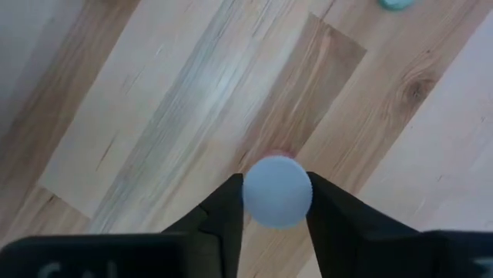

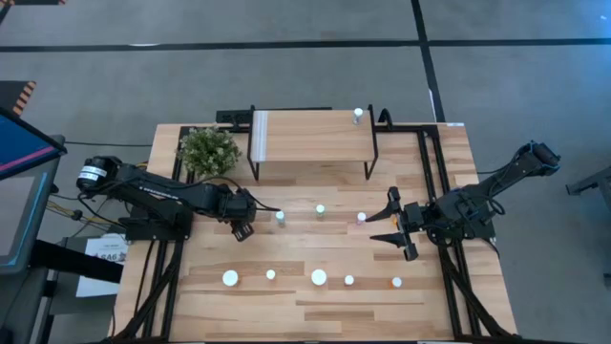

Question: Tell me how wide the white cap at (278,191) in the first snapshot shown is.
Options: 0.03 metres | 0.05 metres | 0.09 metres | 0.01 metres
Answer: 0.03 metres

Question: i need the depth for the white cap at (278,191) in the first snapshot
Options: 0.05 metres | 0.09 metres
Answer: 0.09 metres

